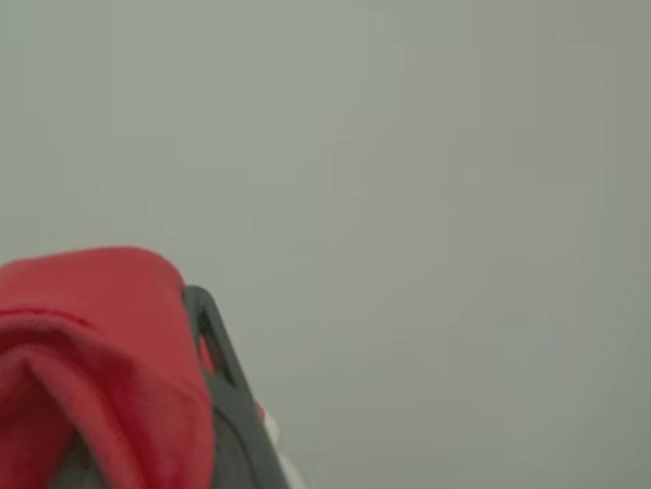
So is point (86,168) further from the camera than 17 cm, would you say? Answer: yes
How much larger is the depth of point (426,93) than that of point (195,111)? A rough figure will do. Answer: 9 cm
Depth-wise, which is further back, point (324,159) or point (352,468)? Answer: point (352,468)
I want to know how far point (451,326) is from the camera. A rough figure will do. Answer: 55 cm
